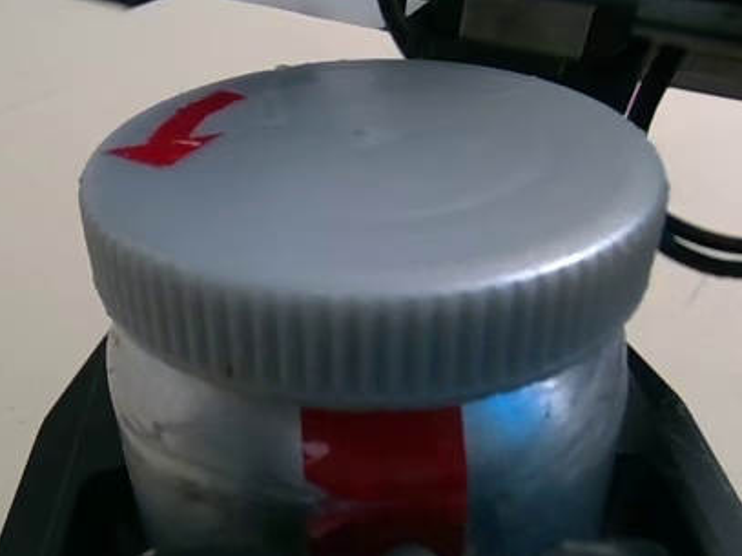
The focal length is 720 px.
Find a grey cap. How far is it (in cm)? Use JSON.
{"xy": [374, 232], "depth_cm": 6.6}
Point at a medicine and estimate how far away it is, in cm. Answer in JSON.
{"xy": [371, 270], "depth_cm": 6.2}
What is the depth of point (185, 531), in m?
0.078
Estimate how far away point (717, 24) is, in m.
0.112
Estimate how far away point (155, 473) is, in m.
0.078
